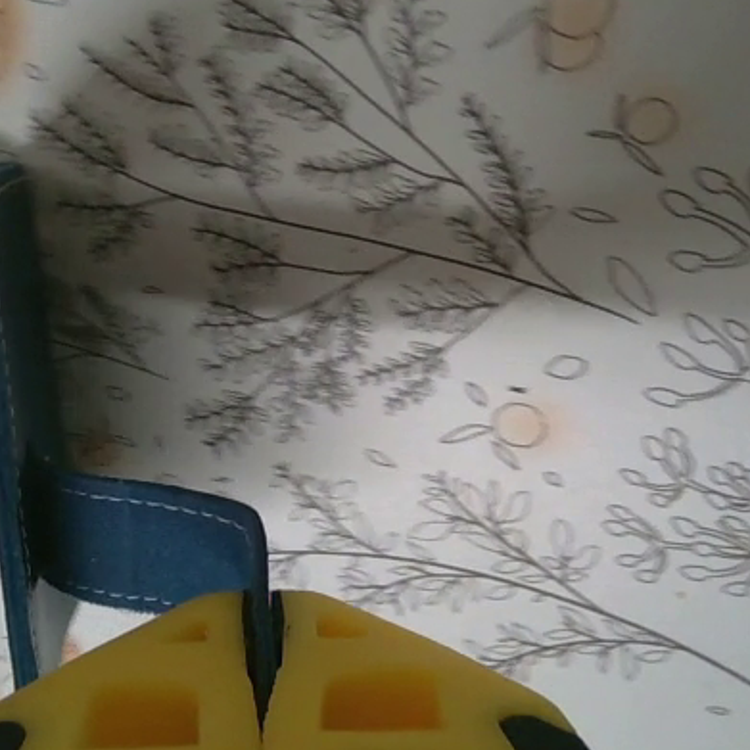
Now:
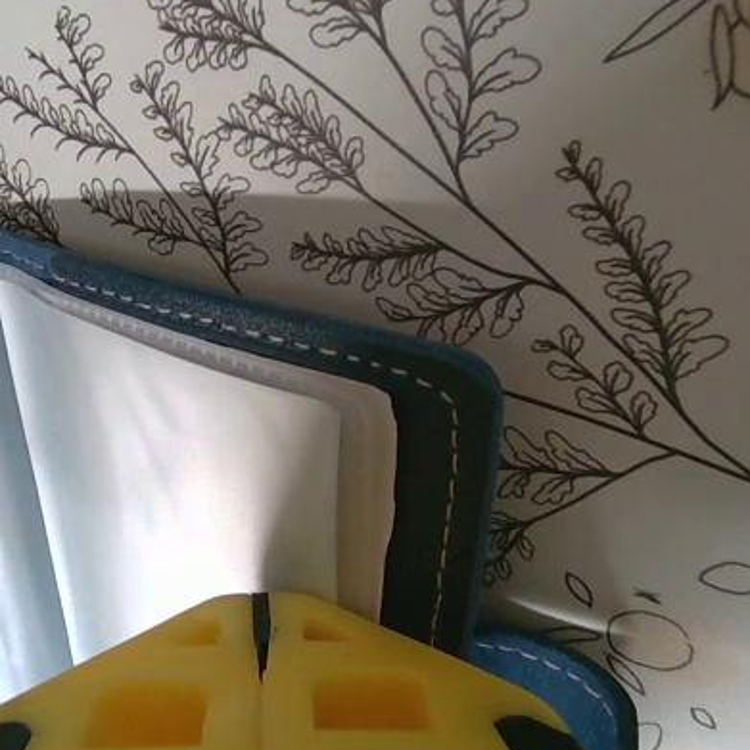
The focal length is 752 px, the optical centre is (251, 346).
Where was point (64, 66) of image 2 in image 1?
[151, 49]
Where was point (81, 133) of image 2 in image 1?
[157, 94]
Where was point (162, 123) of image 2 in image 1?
[217, 87]
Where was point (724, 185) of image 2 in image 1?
[546, 116]
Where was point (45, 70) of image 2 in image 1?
[136, 51]
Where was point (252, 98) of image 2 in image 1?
[280, 70]
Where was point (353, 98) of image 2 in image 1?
[344, 69]
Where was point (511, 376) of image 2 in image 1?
[433, 244]
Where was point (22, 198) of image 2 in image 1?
[103, 142]
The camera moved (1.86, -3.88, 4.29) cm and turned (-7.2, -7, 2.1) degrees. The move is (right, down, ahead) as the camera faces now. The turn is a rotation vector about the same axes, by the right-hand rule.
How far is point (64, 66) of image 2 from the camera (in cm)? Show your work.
In image 1: (151, 49)
Lens distortion: small
Without the rotation = (151, 49) rotated by (7.2, 7, -2.1) degrees = (227, -60)
Disparity in x = 227 − 64 = 163 px
Pixels from centre = 227 − 251 = -24 px
Depth = (focal length × move right − pixels from centre × move ahead) ÷ disparity = (752 × 1.86 − (-24) × 4.29) ÷ 163 = (1398.72 − (-102.96)) ÷ 163 = 1501.68 ÷ 163 = 9.2 cm
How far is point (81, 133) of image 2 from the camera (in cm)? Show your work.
In image 1: (157, 94)
Lens distortion: small
Without the rotation = (157, 94) rotated by (7.2, 7, -2.1) degrees = (236, -11)
Disparity in x = 236 − 81 = 155 px
Pixels from centre = 236 − 251 = -15 px
Depth = (focal length × move right − pixels from centre × move ahead) ÷ disparity = (752 × 1.86 − (-15) × 4.29) ÷ 155 = (1398.72 − (-64.35)) ÷ 155 = 1463.07 ÷ 155 = 9.4 cm
